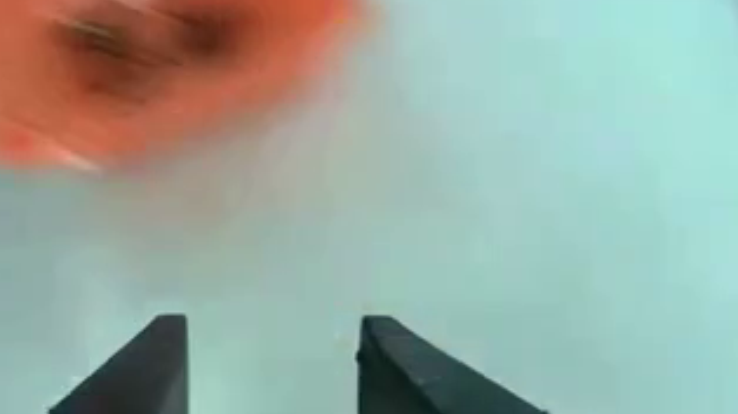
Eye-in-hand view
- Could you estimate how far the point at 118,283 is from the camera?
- 0.245 metres
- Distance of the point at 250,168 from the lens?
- 0.254 metres
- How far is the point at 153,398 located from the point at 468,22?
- 0.213 metres
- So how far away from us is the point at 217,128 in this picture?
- 0.257 metres
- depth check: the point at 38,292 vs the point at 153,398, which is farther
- the point at 38,292
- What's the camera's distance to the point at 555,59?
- 0.261 metres
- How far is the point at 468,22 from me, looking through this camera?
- 0.266 metres
